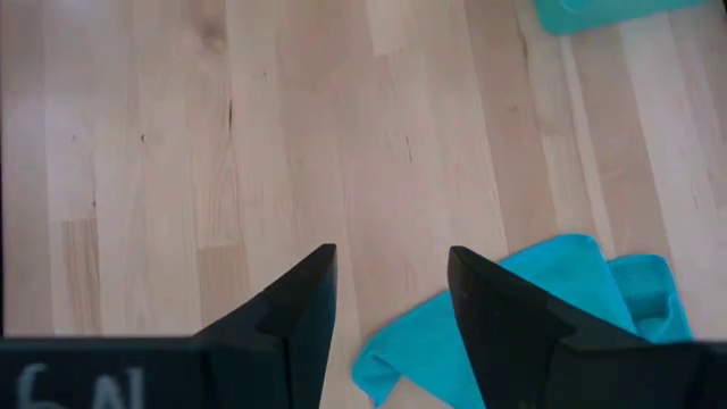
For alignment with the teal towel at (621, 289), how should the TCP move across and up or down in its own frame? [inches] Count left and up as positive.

[-8.4, -4.9]

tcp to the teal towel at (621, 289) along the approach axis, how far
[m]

0.177

